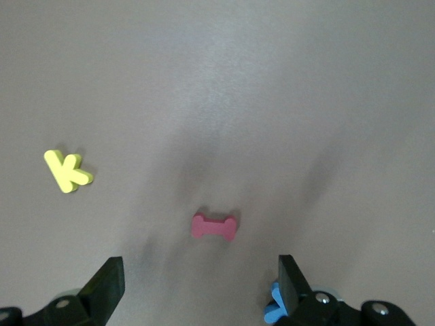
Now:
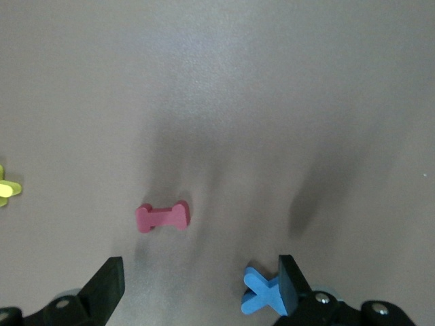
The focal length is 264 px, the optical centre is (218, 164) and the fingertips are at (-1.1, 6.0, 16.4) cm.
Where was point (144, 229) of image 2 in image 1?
[197, 234]
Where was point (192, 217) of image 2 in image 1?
[238, 231]
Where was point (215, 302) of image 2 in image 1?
[240, 308]
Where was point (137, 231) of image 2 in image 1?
[190, 236]
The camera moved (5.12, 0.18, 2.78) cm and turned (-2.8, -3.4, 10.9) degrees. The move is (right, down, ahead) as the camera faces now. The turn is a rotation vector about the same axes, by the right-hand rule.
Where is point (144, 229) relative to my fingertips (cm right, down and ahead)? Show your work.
Match in image 1: (197, 234)
Lens distortion: small
With the camera's turn undone = (197, 234) rotated by (2.8, 3.4, -10.9) degrees = (225, 222)
Shift in x = 225 − 144 = 81 px
Pixels from centre = 225 − 218 = 7 px
Depth = (focal length × move right − pixels from centre × move ahead) / shift = (264 × 5.12 − 7 × 2.78) / 81 = (1351.68 − 19.46) / 81 = 1332.22 / 81 = 16.4 cm
Right of the camera = (x − centre x) × depth / focal length = (144 − 218) × 16.4 / 264 = -4.6 cm
Down from the camera = (y − centre y) × depth / focal length = (229 − 164) × 16.4 / 264 = 4.0 cm
From the fingertips = (right, down, depth) − fingertips = (-4.6, 4.0, 16.4) − (-1.1, 6.0, 16.4) = (-3.5, -2.0, 0.0) cm
Between the fingers? no
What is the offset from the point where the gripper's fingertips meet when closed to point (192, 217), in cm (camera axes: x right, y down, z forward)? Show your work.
Match in image 1: (238, 231)
Lens distortion: small
With the camera's turn undone = (238, 231) rotated by (2.8, 3.4, -10.9) degrees = (265, 212)
Shift in x = 265 − 192 = 73 px
Pixels from centre = 265 − 218 = 47 px
Depth = (focal length × move right − pixels from centre × move ahead) / shift = (264 × 5.12 − 47 × 2.78) / 73 = (1351.68 − 130.66) / 73 = 1221.02 / 73 = 16.7 cm
Right of the camera = (x − centre x) × depth / focal length = (192 − 218) × 16.7 / 264 = -1.6 cm
Down from the camera = (y − centre y) × depth / focal length = (217 − 164) × 16.7 / 264 = 3.4 cm
From the fingertips = (right, down, depth) − fingertips = (-1.6, 3.4, 16.7) − (-1.1, 6.0, 16.4) = (-0.5, -2.6, 0.3) cm
Between the fingers? no
